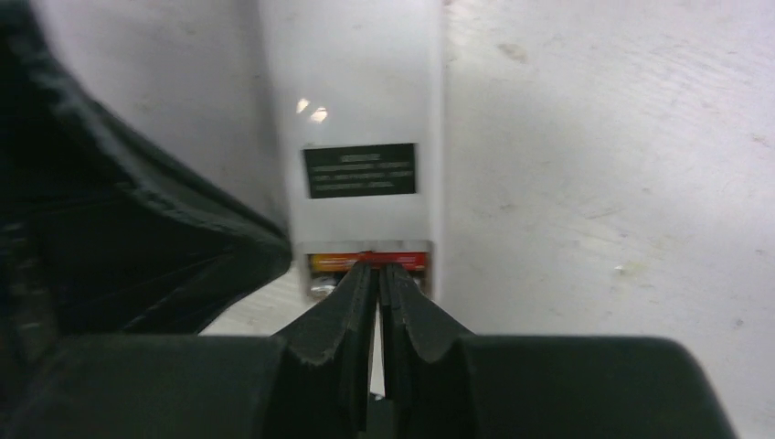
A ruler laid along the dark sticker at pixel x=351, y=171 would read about 0.036 metres.
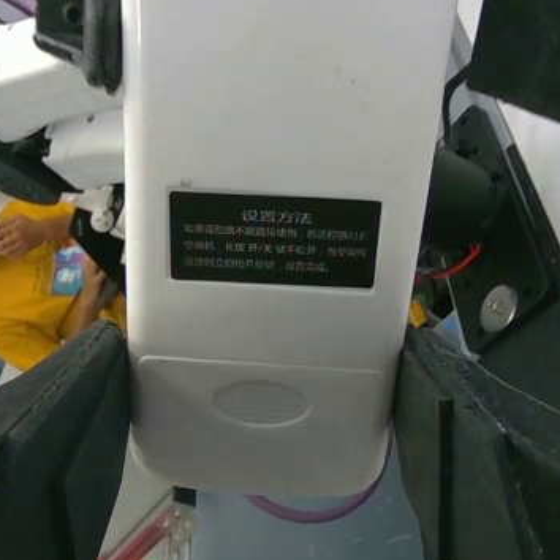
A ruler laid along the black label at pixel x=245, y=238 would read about 0.036 metres.
